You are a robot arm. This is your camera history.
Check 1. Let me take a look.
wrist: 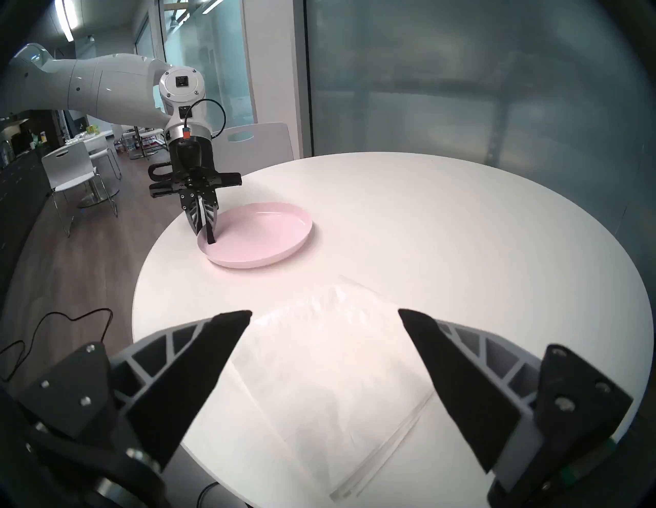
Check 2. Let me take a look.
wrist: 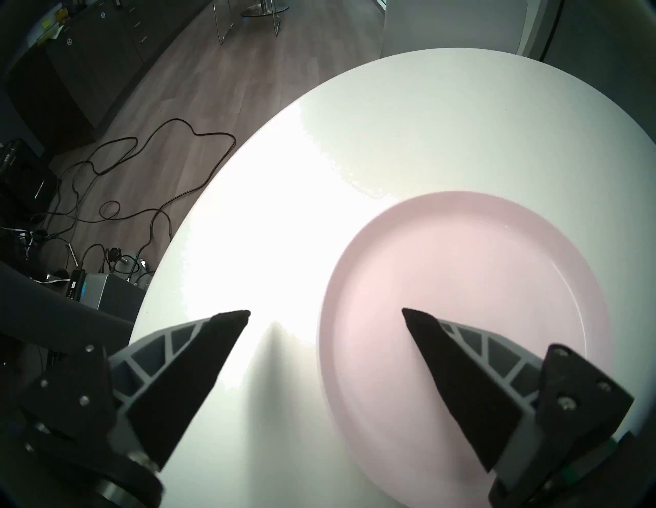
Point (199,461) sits 11.3 centimeters from the camera.
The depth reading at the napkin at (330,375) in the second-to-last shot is 21.6 centimeters.
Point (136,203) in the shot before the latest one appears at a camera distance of 259.8 centimeters.
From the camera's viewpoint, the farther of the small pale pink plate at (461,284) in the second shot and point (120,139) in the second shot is point (120,139) in the second shot.
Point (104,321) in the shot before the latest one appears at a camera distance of 123.1 centimeters.
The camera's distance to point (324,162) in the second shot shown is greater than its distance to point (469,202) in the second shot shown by 3.2 centimeters.
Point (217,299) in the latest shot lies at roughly 15.7 centimeters from the camera.
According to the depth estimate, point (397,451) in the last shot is 11.4 centimeters from the camera.
